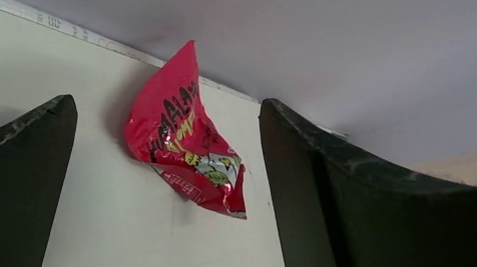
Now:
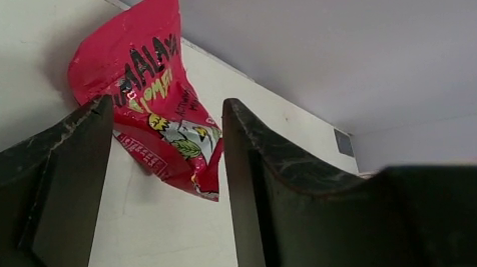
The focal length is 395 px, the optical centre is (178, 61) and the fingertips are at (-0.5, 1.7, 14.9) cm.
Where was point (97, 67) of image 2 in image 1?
[142, 121]
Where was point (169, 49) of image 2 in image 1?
[192, 93]
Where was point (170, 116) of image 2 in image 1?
[199, 151]
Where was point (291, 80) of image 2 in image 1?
[290, 96]
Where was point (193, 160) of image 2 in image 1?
[222, 187]
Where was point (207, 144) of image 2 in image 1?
[232, 172]
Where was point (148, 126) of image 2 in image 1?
[185, 163]
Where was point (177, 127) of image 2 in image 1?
[207, 161]
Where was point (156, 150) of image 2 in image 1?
[192, 181]
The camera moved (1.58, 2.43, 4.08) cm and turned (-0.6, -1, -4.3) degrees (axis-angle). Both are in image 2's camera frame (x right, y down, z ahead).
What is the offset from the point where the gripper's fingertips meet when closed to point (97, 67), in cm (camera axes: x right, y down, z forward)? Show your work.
Same point in image 1: (142, 121)
Lens distortion: small
With the camera's turn undone = (142, 121) rotated by (0.6, 1, 4.3) degrees = (145, 114)
Disparity in x = 145 − 97 = 48 px
Pixels from centre = 145 − 178 = -33 px
Depth = (focal length × move right − pixels from centre × move ahead) ÷ disparity = (395 × 1.58 − (-33) × 4.08) ÷ 48 = (624.1 − (-134.64)) ÷ 48 = 758.74 ÷ 48 = 15.8 cm
Right of the camera = (x − centre x) × depth ÷ focal length = (97 − 178) × 15.8 ÷ 395 = -3.2 cm
Down from the camera = (y − centre y) × depth ÷ focal length = (67 − 61) × 15.8 ÷ 395 = 0.2 cm
Offset = (right, down, depth) − fingertips = (-3.2, 0.2, 15.8) − (-0.5, 1.7, 14.9) = (-2.7, -1.5, 0.9) cm
Would closing now pinch that exact spot? no
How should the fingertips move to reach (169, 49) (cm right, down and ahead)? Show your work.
Same point in image 1: (192, 93)
Lens distortion: small
With the camera's turn undone = (192, 93) rotated by (0.6, 1, 4.3) degrees = (197, 90)
Disparity in y = 90 − 49 = 41 px
Pixels from centre = 90 − 61 = 29 px
Depth = (focal length × move down − pixels from centre × move ahead) ÷ disparity = (395 × 2.43 − 29 × 4.08) ÷ 41 = (959.85 − 118.32) ÷ 41 = 841.53 ÷ 41 = 20.5 cm
Right of the camera = (x − centre x) × depth ÷ focal length = (169 − 178) × 20.5 ÷ 395 = -0.5 cm
Down from the camera = (y − centre y) × depth ÷ focal length = (49 − 61) × 20.5 ÷ 395 = -0.6 cm
Offset = (right, down, depth) − fingertips = (-0.5, -0.6, 20.5) − (-0.5, 1.7, 14.9) = (0.0, -2.3, 5.6) cm
Would closing now pinch that exact spot? no
